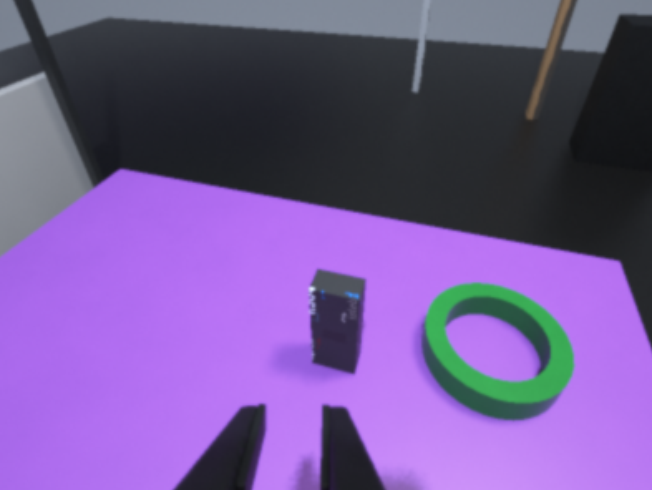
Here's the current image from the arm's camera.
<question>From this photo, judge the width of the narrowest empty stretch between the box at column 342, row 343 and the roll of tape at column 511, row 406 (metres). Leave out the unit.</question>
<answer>0.050</answer>
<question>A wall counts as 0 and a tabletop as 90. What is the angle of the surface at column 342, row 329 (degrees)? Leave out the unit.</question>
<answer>0</answer>
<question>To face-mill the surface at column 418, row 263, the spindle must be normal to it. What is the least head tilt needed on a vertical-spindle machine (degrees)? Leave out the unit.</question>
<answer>0</answer>
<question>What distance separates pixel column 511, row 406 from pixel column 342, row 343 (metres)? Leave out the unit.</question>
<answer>0.119</answer>
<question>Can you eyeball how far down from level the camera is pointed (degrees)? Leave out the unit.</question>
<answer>42</answer>
